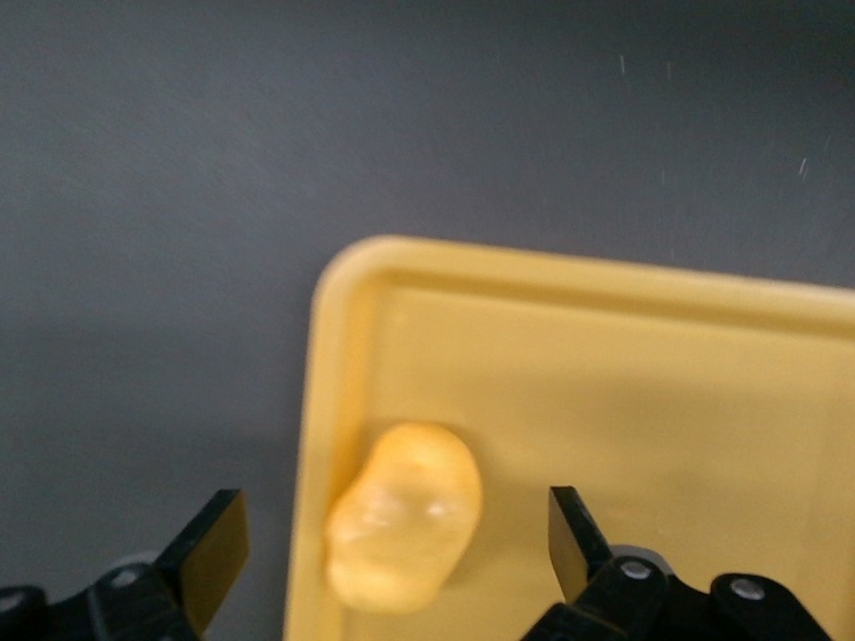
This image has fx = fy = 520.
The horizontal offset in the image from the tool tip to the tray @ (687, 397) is 5.7 inches right.
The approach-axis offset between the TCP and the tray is 4.4 inches.
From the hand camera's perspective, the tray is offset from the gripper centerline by 0.6 inches up.
